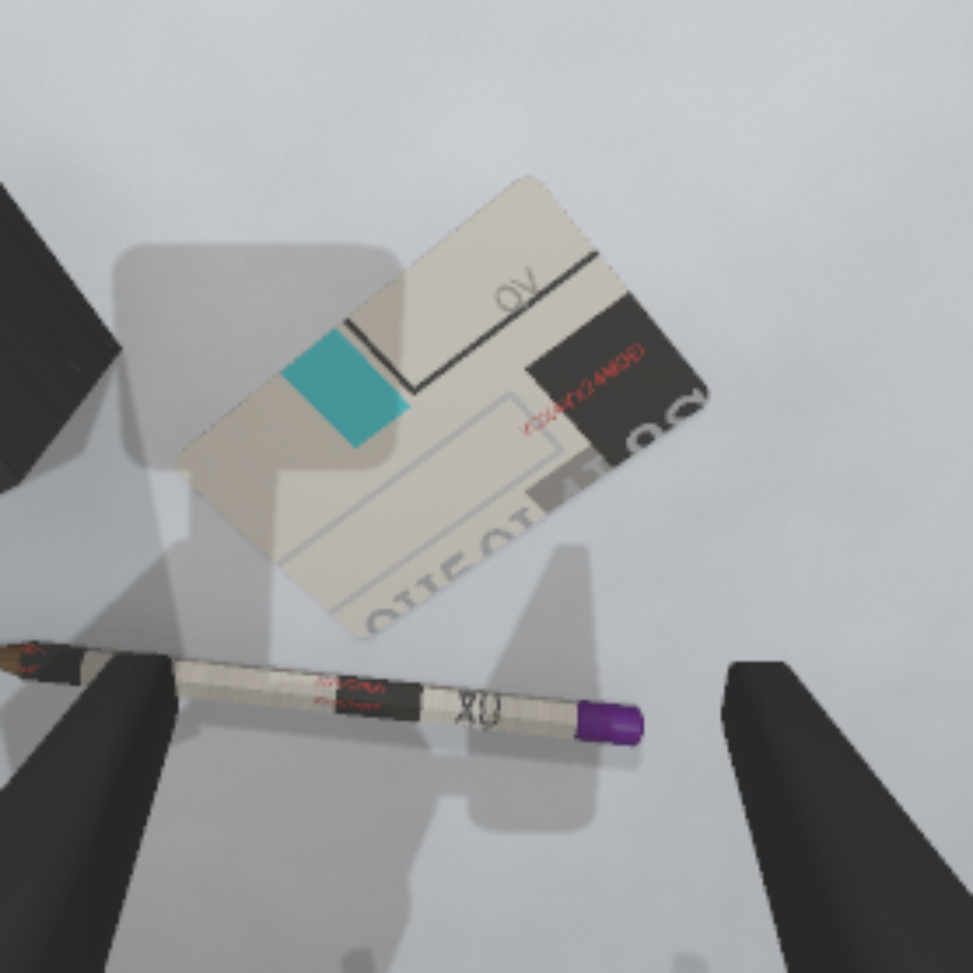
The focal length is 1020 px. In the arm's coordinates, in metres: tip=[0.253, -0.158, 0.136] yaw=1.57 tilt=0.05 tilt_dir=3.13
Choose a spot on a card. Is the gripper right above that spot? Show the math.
Card: at (446, 414)
Going straight down, the gripper lands at: (452, 405)
Error right in the picture ~ -0.001 m
Error up in the picture ~ -0.002 m
Picture right, in the arm's axes = (cos(yaw), sin(yaw)) = (cos(1.57), sin(1.57)) = (0.001, 1.000)
Picture up, in the arm's axes = (-sin(yaw), cos(yaw)) = (-1.000, 0.001)
Move = error right * picture right + error up * picture up = -0.001 * (0.001, 1.000) + (-0.002) * (-1.000, 0.001) = (0.002, -0.001) m
New position = tip + move = (0.253, -0.158) + (0.002, -0.001) = (0.255, -0.159) m
Length of the move = sqrt(0.002**2 + (-0.001)**2) = 0.002 m
Lined up (within 0.02 m)? 0.002 < 0.02, so yes
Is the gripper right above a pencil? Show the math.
Pencil: at (337, 694)
Going straight down, the gripper lands at: (452, 405)
Error right in the picture ~ -0.023 m
Error up in the picture ~ -0.062 m
Picture right, in the arm's axes = (cos(yaw), sin(yaw)) = (cos(1.57), sin(1.57)) = (0.001, 1.000)
Picture up, in the arm's axes = (-sin(yaw), cos(yaw)) = (-1.000, 0.001)
Move = error right * picture right + error up * picture up = -0.023 * (0.001, 1.000) + (-0.062) * (-1.000, 0.001) = (0.062, -0.023) m
New position = tip + move = (0.253, -0.158) + (0.062, -0.023) = (0.315, -0.181) m
Length of the move = sqrt(0.062**2 + (-0.023)**2) = 0.066 m
Lined up (within 0.02 m)? 0.066 >= 0.02, so no
